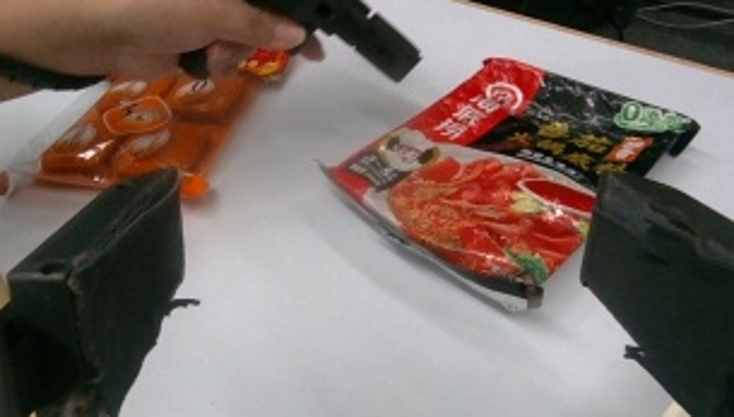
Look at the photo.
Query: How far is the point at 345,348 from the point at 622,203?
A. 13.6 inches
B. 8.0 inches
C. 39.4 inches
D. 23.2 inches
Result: B. 8.0 inches
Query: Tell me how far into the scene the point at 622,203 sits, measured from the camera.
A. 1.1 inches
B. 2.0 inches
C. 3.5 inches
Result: C. 3.5 inches
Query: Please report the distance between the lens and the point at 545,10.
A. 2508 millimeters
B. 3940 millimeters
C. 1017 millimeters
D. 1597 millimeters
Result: D. 1597 millimeters
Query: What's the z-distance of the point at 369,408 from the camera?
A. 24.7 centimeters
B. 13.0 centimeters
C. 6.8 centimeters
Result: A. 24.7 centimeters
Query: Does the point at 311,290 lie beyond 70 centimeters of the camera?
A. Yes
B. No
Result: B. No
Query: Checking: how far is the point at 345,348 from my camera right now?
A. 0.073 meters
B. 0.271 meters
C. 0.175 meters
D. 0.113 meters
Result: B. 0.271 meters
